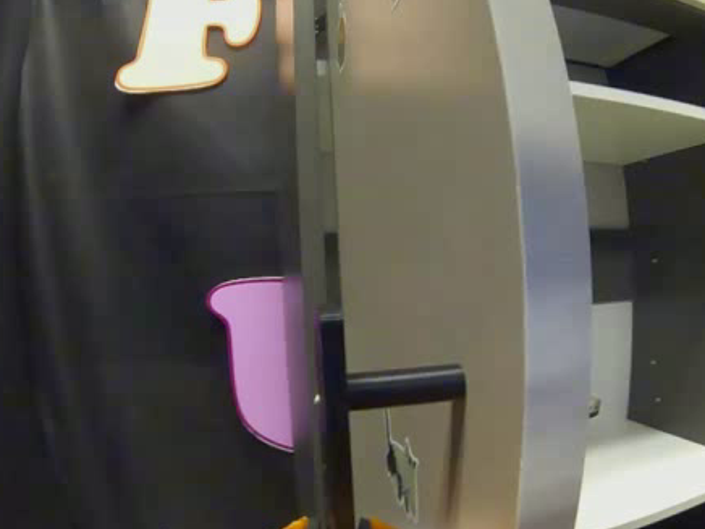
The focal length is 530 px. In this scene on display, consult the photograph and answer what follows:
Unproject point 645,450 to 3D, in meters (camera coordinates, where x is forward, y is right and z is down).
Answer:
(0.557, 0.387, 0.268)

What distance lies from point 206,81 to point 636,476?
83.8 centimetres

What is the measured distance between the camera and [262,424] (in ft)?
2.33

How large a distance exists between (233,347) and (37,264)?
1.070ft

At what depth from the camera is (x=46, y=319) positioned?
25.73 inches

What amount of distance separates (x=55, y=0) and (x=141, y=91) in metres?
0.32

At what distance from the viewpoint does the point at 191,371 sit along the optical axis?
70.5cm

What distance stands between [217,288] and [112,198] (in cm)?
22.2

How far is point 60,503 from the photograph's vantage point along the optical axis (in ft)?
2.01

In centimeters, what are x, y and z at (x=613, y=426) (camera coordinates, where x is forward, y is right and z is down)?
(66.3, 39.1, 26.6)

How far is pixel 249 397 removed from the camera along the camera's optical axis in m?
0.71

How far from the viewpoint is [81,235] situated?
68.3 centimetres

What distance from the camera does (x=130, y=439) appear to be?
67.2 centimetres

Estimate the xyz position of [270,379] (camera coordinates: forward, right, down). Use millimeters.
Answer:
(717, -117, 186)

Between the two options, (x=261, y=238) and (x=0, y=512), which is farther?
(x=261, y=238)

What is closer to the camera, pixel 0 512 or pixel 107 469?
pixel 0 512

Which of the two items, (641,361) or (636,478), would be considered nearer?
(636,478)

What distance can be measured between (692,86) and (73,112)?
34.82 inches

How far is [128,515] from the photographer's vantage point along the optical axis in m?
0.66

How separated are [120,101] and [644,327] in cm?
87.9

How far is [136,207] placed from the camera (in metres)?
0.70
